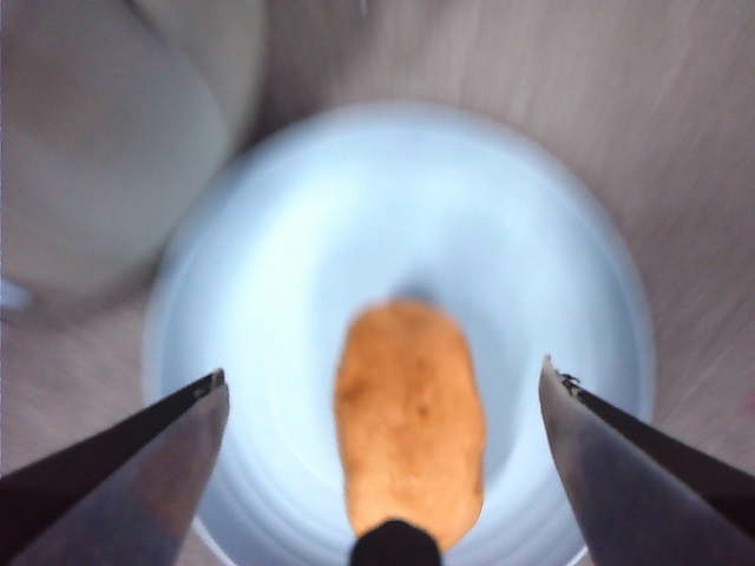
Fingers closer to the potato or the plate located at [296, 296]? Use a full sentence.

Between the plate and the potato, my fingertips are closest to the potato.

